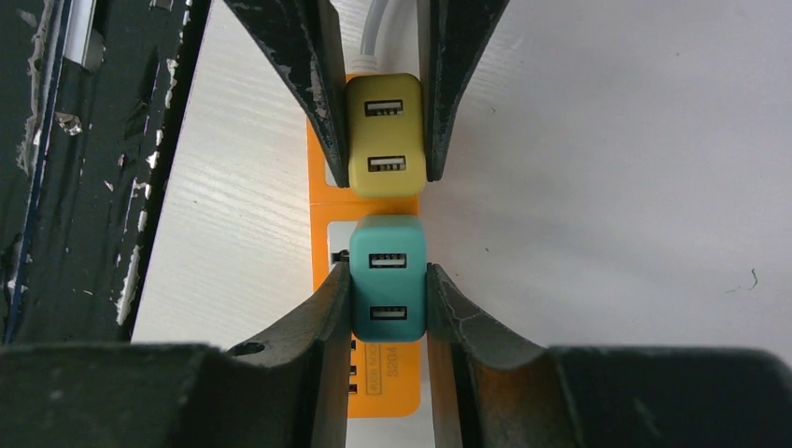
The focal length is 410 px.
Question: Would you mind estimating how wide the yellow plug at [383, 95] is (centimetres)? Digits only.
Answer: 2.3

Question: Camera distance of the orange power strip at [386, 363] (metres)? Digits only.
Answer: 0.186

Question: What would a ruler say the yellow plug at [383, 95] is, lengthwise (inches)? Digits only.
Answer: 1.5

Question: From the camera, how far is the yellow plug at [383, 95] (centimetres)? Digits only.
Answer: 12.8

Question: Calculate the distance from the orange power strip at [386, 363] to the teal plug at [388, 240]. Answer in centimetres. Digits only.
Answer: 8.0

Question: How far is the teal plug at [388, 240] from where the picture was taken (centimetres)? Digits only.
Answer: 13.2

